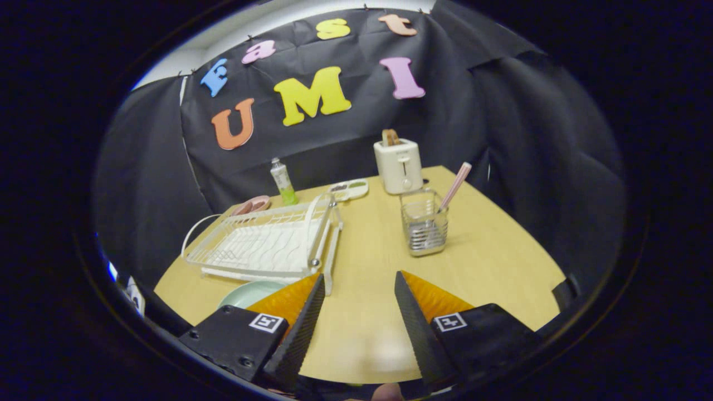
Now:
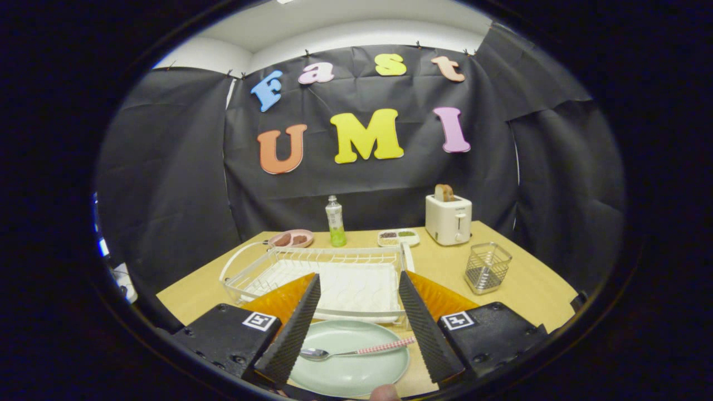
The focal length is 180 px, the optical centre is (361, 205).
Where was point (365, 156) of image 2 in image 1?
[312, 114]
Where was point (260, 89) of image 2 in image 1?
[209, 78]
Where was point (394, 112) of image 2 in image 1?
[337, 69]
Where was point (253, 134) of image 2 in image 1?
[207, 119]
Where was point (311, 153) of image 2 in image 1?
[261, 123]
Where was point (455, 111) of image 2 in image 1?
[405, 60]
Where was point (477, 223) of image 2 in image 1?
[439, 167]
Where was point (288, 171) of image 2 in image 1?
[243, 143]
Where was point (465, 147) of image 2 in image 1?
[419, 92]
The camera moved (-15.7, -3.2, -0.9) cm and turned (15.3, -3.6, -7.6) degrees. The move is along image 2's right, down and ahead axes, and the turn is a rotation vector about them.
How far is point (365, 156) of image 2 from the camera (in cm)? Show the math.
Same point in image 1: (312, 114)
Lens distortion: too large to triangulate
Estimated depth ≈ 86.2 cm
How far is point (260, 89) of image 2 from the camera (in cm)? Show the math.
Same point in image 1: (209, 78)
Lens distortion: too large to triangulate
Estimated depth ≈ 78.0 cm
